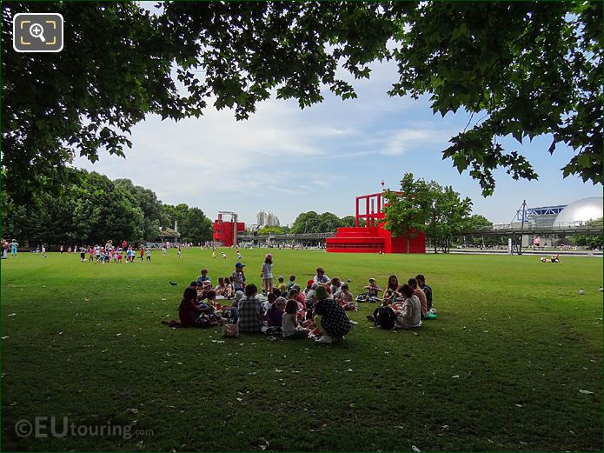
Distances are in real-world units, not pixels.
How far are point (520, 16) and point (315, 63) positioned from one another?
4184mm

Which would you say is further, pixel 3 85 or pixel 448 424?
pixel 3 85

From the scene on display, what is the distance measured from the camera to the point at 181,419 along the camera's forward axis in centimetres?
480

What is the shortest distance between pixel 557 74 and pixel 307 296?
8.67 m

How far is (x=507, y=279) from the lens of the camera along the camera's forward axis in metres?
22.4

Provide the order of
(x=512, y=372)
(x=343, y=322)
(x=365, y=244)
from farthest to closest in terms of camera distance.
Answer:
(x=365, y=244)
(x=343, y=322)
(x=512, y=372)

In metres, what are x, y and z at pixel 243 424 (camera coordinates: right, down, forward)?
(-0.77, 2.61, 4.70)

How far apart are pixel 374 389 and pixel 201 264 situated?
2845 centimetres

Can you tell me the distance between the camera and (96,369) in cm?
652

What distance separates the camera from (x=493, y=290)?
17547mm

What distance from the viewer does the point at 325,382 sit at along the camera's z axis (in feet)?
20.0

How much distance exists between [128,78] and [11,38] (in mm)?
2122

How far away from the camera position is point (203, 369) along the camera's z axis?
6656 millimetres

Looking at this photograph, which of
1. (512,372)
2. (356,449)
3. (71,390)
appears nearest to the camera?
(356,449)

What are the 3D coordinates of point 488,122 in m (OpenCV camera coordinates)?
(3.28, -1.83, 6.27)

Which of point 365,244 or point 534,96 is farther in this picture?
point 365,244

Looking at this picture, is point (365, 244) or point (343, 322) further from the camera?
point (365, 244)

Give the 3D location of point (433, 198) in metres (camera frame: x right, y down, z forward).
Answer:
(27.92, -5.92, 75.94)

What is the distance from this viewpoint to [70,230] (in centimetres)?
6519

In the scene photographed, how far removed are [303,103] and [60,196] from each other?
28.8 ft

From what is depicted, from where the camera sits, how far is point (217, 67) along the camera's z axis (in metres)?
8.43

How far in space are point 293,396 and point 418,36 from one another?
7.03m

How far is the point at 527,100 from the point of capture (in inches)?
209
